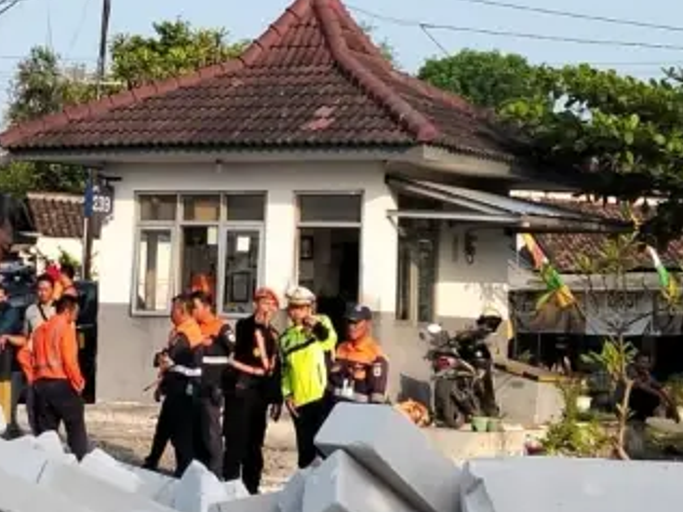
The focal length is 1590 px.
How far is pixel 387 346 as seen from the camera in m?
18.2

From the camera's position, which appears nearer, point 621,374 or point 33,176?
point 621,374

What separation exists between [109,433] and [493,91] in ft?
165

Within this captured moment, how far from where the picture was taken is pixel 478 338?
1770 cm

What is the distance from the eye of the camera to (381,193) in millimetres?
18033

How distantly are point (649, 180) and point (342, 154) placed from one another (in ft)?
11.3

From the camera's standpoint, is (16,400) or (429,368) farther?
(429,368)

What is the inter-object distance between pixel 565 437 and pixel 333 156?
5464 mm

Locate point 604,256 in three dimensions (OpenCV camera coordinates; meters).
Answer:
(2.60, 0.00, 16.46)

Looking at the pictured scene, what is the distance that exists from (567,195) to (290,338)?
10872mm

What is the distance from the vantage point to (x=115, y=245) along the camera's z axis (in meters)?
19.0

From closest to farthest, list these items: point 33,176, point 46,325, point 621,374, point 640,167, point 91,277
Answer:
point 46,325 < point 621,374 < point 640,167 < point 91,277 < point 33,176

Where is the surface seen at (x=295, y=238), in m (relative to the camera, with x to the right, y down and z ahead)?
(-0.54, -0.20, 18.43)

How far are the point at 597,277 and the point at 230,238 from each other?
4.19m

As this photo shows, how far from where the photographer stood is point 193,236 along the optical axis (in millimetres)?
18955

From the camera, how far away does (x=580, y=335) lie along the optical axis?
2773 cm

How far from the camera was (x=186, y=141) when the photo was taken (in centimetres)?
1830

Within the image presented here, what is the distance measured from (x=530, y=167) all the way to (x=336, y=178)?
2.68m

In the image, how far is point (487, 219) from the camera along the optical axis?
59.0 feet

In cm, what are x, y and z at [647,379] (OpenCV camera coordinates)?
(321, 131, 1748)

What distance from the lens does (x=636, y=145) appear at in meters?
17.9

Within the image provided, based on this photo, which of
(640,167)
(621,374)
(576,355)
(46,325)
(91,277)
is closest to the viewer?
(46,325)
